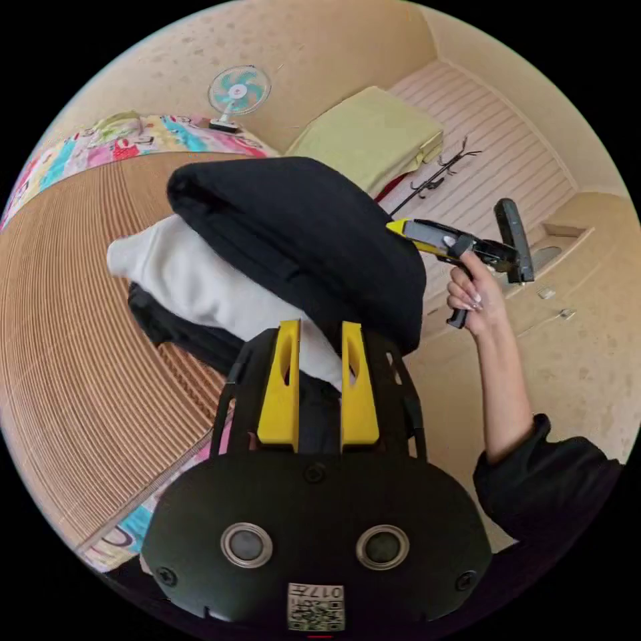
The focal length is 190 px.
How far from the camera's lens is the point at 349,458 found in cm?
5.0

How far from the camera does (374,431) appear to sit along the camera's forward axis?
0.06 metres

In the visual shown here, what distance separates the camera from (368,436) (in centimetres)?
6.2

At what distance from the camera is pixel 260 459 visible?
0.05 meters

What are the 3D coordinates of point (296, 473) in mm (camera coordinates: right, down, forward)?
(-8, 43, 45)

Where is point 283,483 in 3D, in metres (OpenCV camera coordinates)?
(-0.012, 0.045, 0.042)

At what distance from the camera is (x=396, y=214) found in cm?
158.8

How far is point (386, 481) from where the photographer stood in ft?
0.14

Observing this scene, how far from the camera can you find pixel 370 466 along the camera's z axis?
0.05 m

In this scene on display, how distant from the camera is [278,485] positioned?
41 millimetres

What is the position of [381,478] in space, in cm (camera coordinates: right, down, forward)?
(1.7, 4.5, 4.4)

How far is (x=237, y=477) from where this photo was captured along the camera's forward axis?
0.136 ft

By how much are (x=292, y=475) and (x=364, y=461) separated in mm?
22
